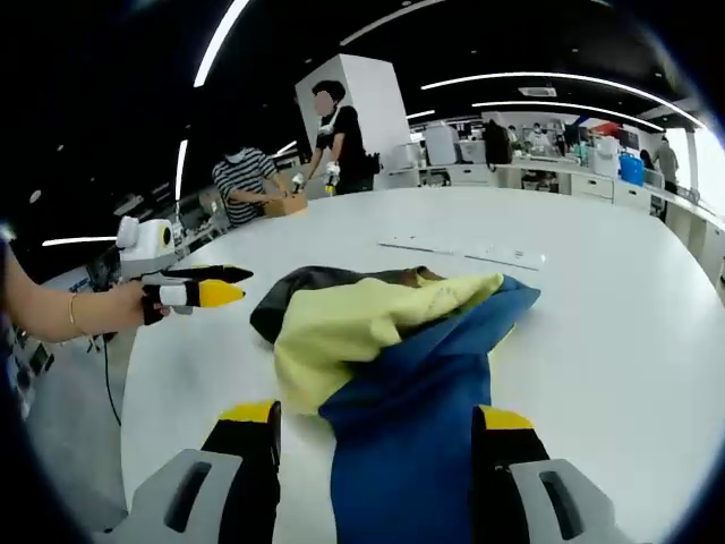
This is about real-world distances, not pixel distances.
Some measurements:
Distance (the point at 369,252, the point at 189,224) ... 592.3 cm
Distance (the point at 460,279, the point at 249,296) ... 37.0 cm
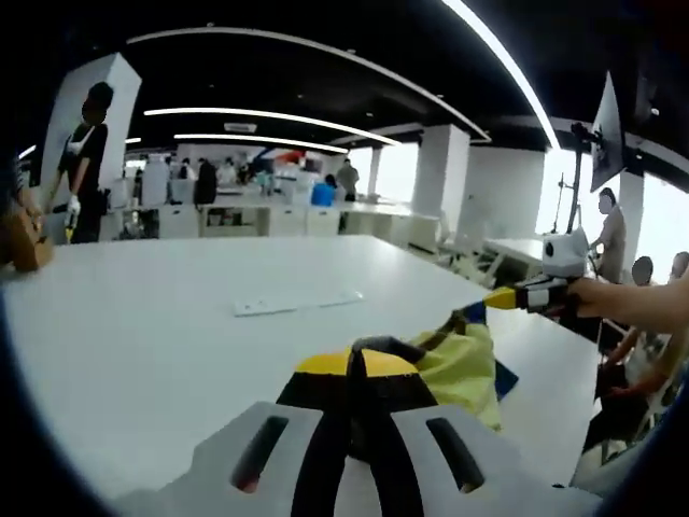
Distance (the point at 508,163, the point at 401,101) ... 239.5 cm
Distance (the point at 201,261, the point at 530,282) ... 81.1 cm
